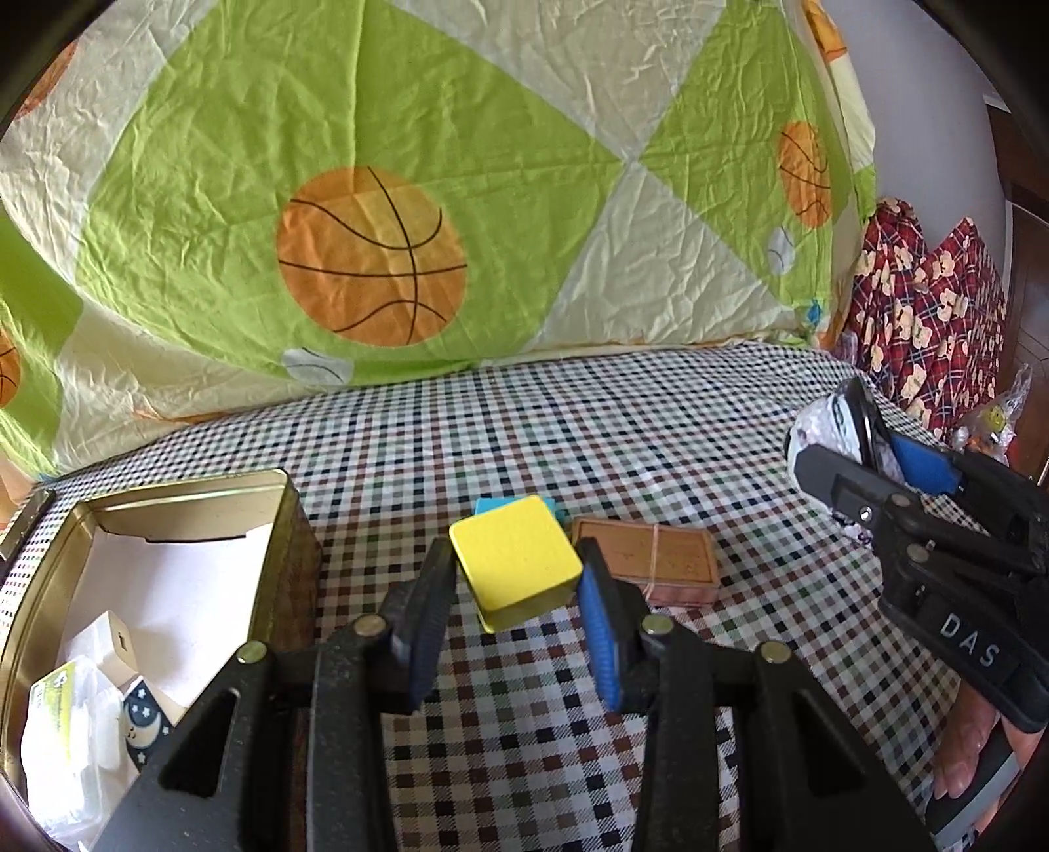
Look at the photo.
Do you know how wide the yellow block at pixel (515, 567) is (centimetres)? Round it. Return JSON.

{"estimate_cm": 3}

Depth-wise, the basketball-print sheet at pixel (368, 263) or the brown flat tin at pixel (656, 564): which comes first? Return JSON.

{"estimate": "brown flat tin"}

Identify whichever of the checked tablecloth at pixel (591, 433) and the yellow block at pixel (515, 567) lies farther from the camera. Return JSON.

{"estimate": "checked tablecloth"}

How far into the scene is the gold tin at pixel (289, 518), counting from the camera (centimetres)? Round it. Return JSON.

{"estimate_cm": 16}

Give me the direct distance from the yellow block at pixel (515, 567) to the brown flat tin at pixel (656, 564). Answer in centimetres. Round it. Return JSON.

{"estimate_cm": 10}

